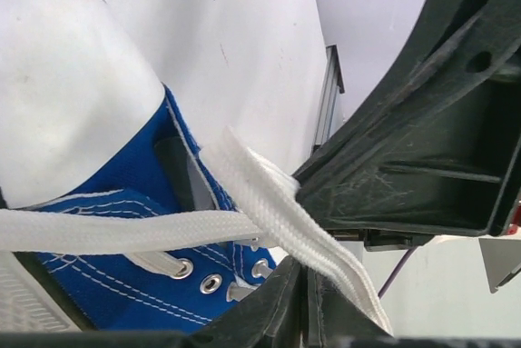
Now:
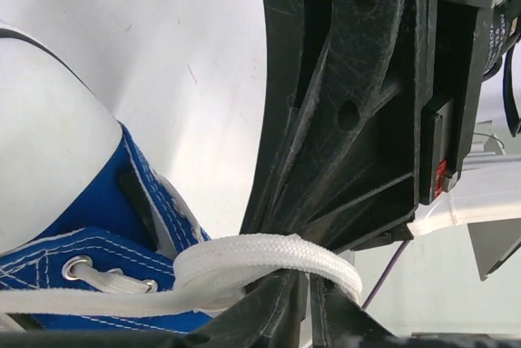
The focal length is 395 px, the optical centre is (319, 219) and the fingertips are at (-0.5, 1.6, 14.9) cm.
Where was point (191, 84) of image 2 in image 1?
[222, 63]
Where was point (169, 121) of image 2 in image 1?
[199, 99]
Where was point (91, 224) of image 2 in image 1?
[129, 187]
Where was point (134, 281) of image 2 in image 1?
[171, 258]
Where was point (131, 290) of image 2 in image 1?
[166, 268]
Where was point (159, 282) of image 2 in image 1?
[194, 262]
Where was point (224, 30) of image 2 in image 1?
[256, 13]
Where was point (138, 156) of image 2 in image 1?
[180, 119]
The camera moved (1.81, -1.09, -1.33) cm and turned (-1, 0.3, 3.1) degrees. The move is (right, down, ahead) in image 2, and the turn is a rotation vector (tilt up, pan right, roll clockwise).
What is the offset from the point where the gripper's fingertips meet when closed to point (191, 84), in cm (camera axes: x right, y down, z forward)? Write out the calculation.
Match in image 1: (222, 63)
Lens distortion: small
With the camera's turn undone = (222, 63) rotated by (1, -0.3, -3.1) degrees = (211, 60)
Parallax in y = 60 - 84 = -24 px
Pixels from centre = 60 - 219 = -159 px
Depth = (focal length · move down - pixels from centre · move ahead) / parallax = (395 · (-1.09) - (-159) · (-1.33)) / (-24) = (-430.55 - 211.47) / (-24) = -642.02 / (-24) = 26.8 cm
Right of the camera = (x - centre x) · depth / focal length = (191 - 319) · 26.8 / 395 = -8.7 cm
Down from the camera = (y - centre y) · depth / focal length = (84 - 219) · 26.8 / 395 = -9.2 cm
From the fingertips = (right, down, depth) - fingertips = (-8.7, -9.2, 26.8) - (-0.5, 1.6, 14.9) = (-8.2, -10.8, 11.9) cm
If I closed now, would that point be between the fingertips? no
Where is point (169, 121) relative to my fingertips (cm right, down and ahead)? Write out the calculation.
Match in image 1: (199, 99)
Lens distortion: small
With the camera's turn undone = (199, 99) rotated by (1, -0.3, -3.1) degrees = (190, 98)
Parallax in y = 98 - 121 = -23 px
Pixels from centre = 98 - 219 = -121 px
Depth = (focal length · move down - pixels from centre · move ahead) / parallax = (395 · (-1.09) - (-121) · (-1.33)) / (-23) = (-430.55 - 160.93) / (-23) = -591.48 / (-23) = 25.7 cm
Right of the camera = (x - centre x) · depth / focal length = (169 - 319) · 25.7 / 395 = -9.8 cm
Down from the camera = (y - centre y) · depth / focal length = (121 - 219) · 25.7 / 395 = -6.4 cm
From the fingertips = (right, down, depth) - fingertips = (-9.8, -6.4, 25.7) - (-0.5, 1.6, 14.9) = (-9.3, -8.0, 10.8) cm
If I closed now, would that point be between the fingertips? no
